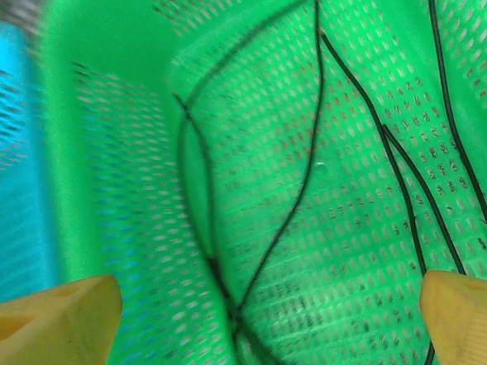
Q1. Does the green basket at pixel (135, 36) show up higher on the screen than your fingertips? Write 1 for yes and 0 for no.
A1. 1

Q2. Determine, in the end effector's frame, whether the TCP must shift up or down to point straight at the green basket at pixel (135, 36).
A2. up

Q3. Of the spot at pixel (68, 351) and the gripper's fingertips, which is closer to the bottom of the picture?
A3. the spot at pixel (68, 351)

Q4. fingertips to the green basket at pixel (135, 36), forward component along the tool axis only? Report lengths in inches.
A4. 8 inches

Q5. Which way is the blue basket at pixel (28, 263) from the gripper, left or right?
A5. left

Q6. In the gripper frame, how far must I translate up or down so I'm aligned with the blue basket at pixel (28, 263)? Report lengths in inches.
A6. 6 inches down

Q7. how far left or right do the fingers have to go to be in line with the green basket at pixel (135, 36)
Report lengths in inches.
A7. 4 inches left

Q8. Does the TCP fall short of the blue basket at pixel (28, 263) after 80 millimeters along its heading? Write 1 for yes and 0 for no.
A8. 1

